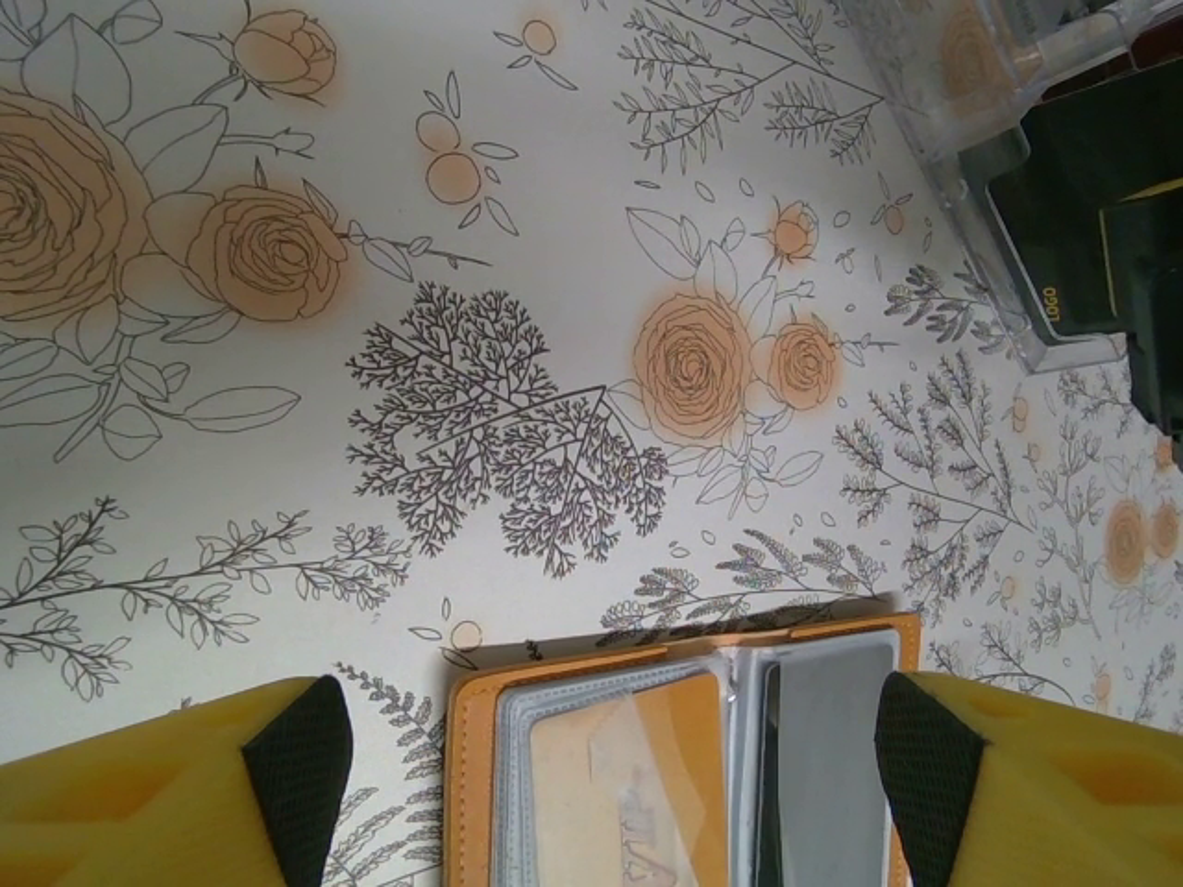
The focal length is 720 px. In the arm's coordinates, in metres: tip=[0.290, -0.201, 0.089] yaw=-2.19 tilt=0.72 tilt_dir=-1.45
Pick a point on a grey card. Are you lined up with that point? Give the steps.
Grey card: pixel (823, 758)
Spot straight below the gripper: (423, 606)
Gap right in the image ≈ 0.116 m
Gap up in the image ≈ -0.057 m
Image right, in the arm's axes = (cos(yaw), sin(yaw)) = (cos(-2.19), sin(-2.19)) = (-0.580, -0.814)
Image up, in the arm's axes = (-sin(yaw), cos(yaw)) = (0.814, -0.580)
Move = gap right · image right + gap up · image up = 0.116 · (-0.580, -0.814) + (-0.057) · (0.814, -0.580) = (-0.114, -0.061) m
Goal = tip + move = (0.290, -0.201) + (-0.114, -0.061) = (0.176, -0.262) m
Length of the move = √((-0.114)² + (-0.061)²) = 0.129 m
Lined up (within 0.02 m)? 0.129 ≥ 0.02, so no
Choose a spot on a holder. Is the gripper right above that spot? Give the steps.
Holder: pixel (675, 690)
Spot straight below the gripper: (423, 606)
Gap right in the image ≈ 0.061 m
Gap up in the image ≈ -0.027 m
Image right, in the arm's axes = (cos(yaw), sin(yaw)) = (cos(-2.19), sin(-2.19)) = (-0.580, -0.814)
Image up, in the arm's axes = (-sin(yaw), cos(yaw)) = (0.814, -0.580)
Move = gap right · image right + gap up · image up = 0.061 · (-0.580, -0.814) + (-0.027) · (0.814, -0.580) = (-0.057, -0.034) m
Goal = tip + move = (0.290, -0.201) + (-0.057, -0.034) = (0.233, -0.235) m
Length of the move = √((-0.057)² + (-0.034)²) = 0.066 m
Lined up (within 0.02 m)? 0.066 ≥ 0.02, so no
